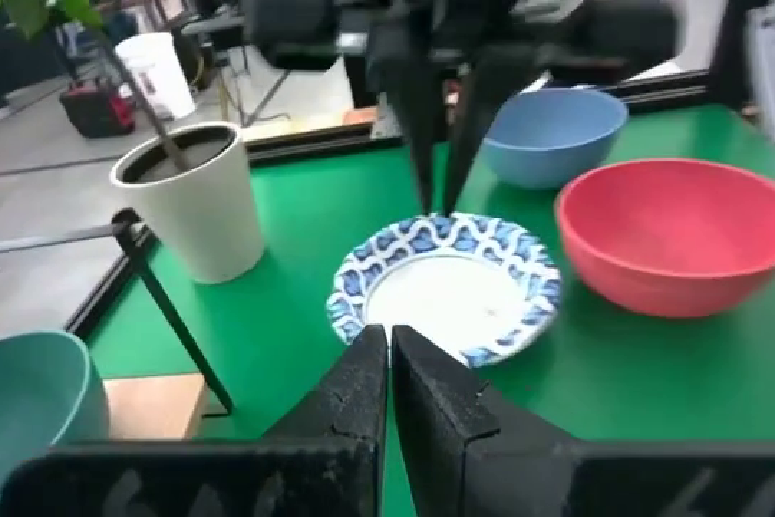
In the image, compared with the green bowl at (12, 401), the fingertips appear higher.
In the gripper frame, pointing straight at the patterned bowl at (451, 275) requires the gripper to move down.
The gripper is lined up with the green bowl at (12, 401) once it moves 9.6 inches left and 5.7 inches down.
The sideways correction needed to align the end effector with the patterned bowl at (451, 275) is 3.3 inches right.
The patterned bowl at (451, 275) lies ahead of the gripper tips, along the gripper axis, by 11.7 inches.
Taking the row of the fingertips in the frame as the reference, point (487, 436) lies below it.
